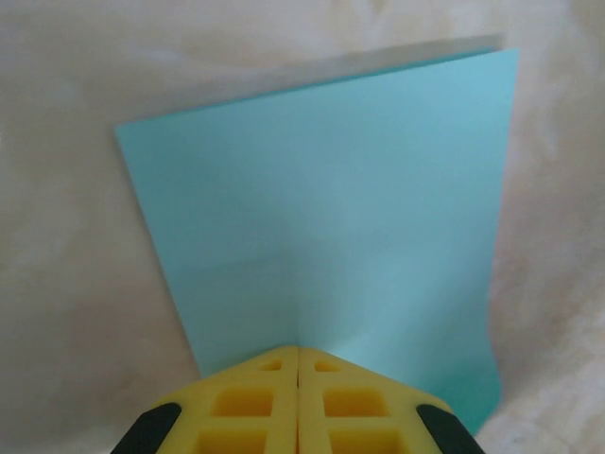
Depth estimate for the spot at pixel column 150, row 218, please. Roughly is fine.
7 centimetres.

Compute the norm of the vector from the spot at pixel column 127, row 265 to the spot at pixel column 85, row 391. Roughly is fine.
3 centimetres.

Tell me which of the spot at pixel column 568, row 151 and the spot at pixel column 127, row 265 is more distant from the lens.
The spot at pixel column 568, row 151.

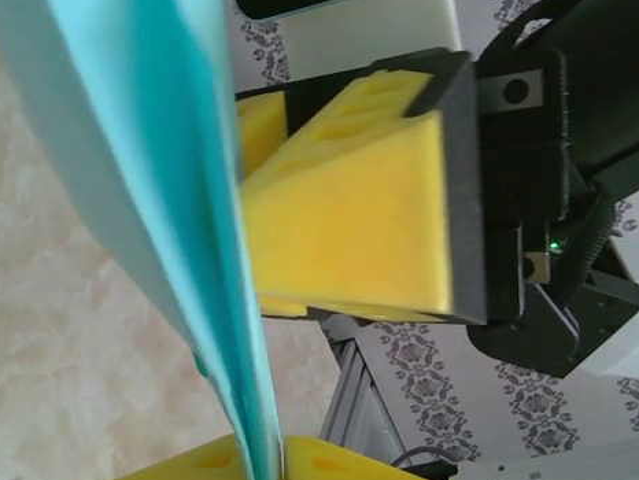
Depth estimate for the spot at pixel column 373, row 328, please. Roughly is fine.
76 centimetres.

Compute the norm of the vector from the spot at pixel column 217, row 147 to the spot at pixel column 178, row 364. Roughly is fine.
36 centimetres.

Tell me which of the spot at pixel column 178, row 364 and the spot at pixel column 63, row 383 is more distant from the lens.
The spot at pixel column 178, row 364.

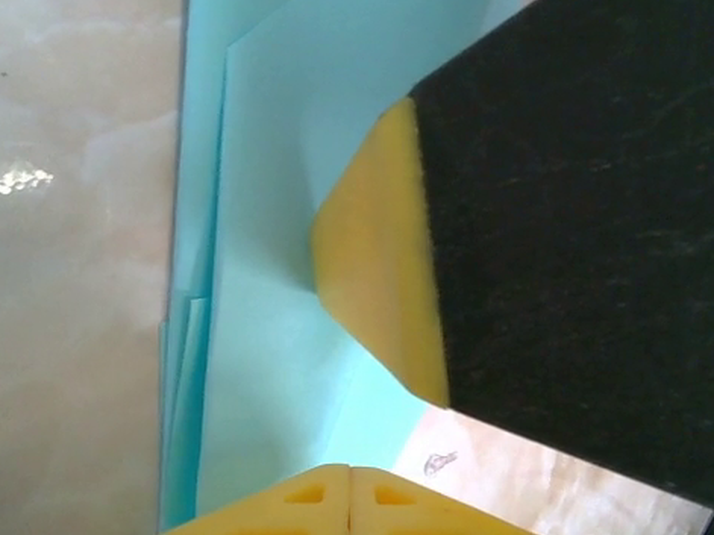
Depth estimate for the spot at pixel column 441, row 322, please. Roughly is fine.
6 centimetres.

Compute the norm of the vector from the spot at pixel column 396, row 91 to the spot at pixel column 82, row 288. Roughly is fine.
7 centimetres.

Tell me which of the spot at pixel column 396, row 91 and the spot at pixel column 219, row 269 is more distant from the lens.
The spot at pixel column 396, row 91.

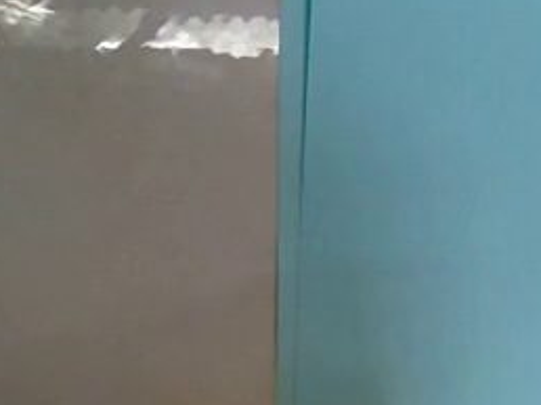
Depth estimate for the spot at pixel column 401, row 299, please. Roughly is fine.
8 centimetres.

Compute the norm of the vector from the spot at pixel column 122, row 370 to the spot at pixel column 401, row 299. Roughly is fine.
3 centimetres.

